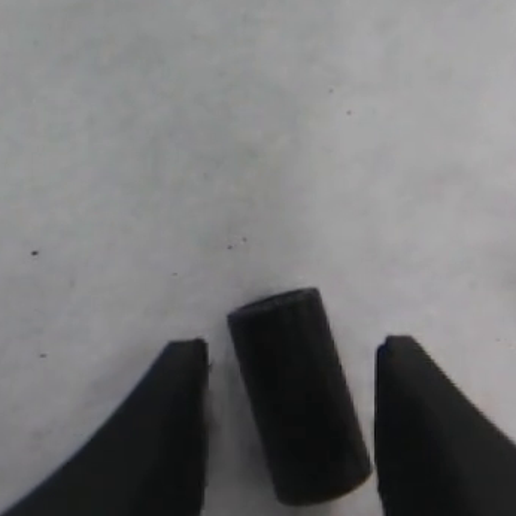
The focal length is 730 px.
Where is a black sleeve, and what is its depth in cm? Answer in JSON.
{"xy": [297, 398], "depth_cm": 12.1}
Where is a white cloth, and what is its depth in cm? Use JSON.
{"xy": [254, 66], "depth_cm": 14.2}
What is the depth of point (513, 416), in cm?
14.5
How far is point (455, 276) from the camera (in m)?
0.146
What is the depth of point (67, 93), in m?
0.135
